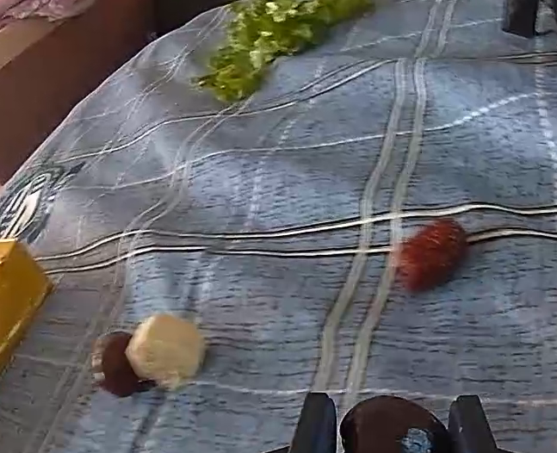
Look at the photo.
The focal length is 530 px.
Verify: the point at 347,304 has smaller depth from the camera than the point at 546,347. (Y/N)
N.
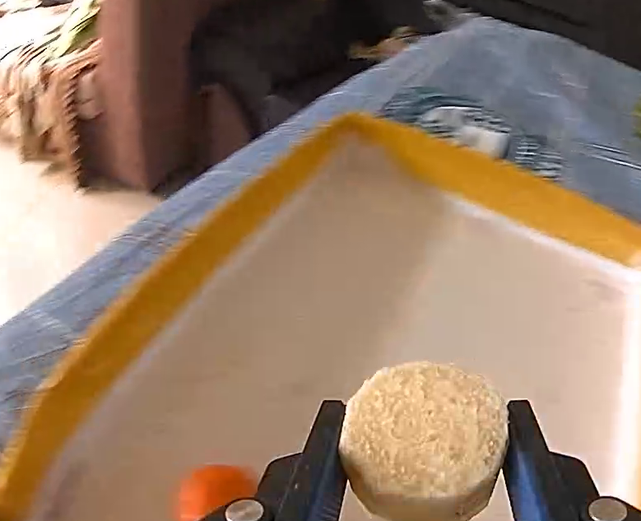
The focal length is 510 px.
Verify: the point at 558,165 has smaller depth from the camera than the point at 292,157. (Y/N)
N.
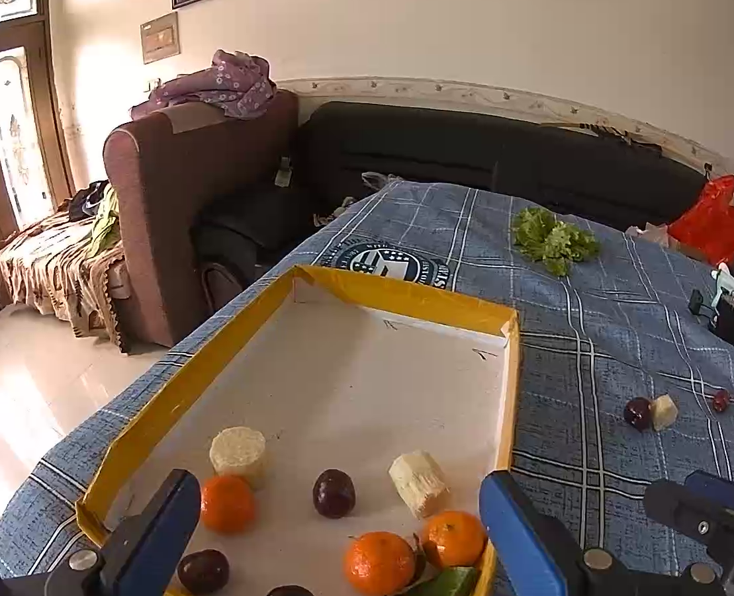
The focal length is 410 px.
Verify: the point at 572,421 has smaller depth from the camera than the point at 42,202. (Y/N)
Y.
